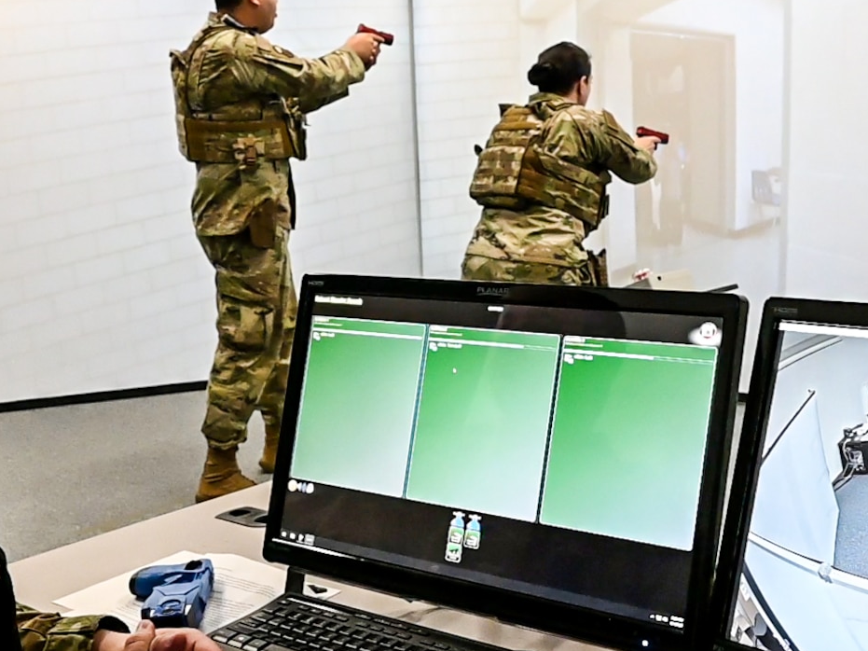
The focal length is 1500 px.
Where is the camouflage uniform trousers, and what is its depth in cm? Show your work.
Location: (248, 335)
Endpoints: (237, 445), (248, 232)
Apparent span = √((248 - 237)² + (445 - 232)²) = 213 px
True span ≈ 67.5 cm
Depth = focal length · true span / apparent span = 1500 · 67.5 / 213 = 475.4 cm
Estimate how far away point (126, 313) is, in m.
6.190
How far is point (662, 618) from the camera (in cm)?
154.1
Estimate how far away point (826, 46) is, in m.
4.897
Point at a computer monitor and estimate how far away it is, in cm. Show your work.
Location: (511, 452)
Endpoints: (283, 415), (723, 482)
Apparent span = √((723 - 283)² + (482 - 415)²) = 445 px
True span ≈ 49.5 cm
Depth = focal length · true span / apparent span = 1500 · 49.5 / 445 = 166.9 cm
